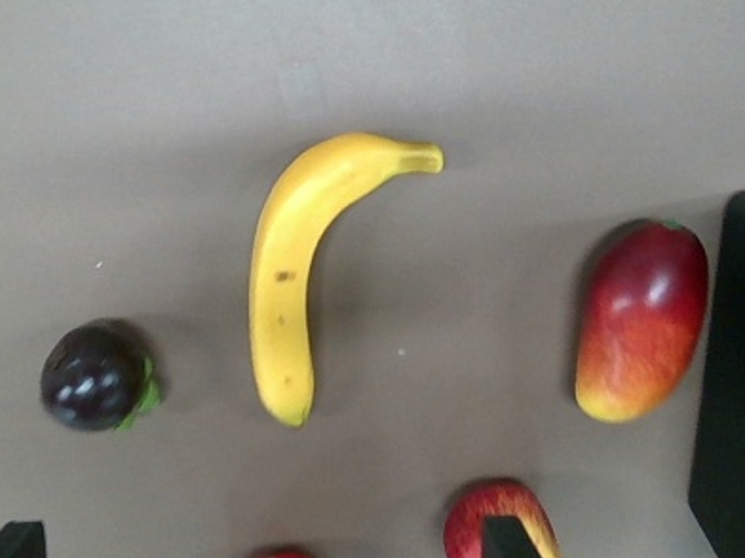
Prompt: I'm curious how wide the dark purple fruit is.
Response: 6.4cm

Prompt: How far is the banana @ (350, 164) from the dark purple fruit @ (95, 382)?
Response: 18.8cm

Prompt: Range to the dark purple fruit?
Response: 41.5cm

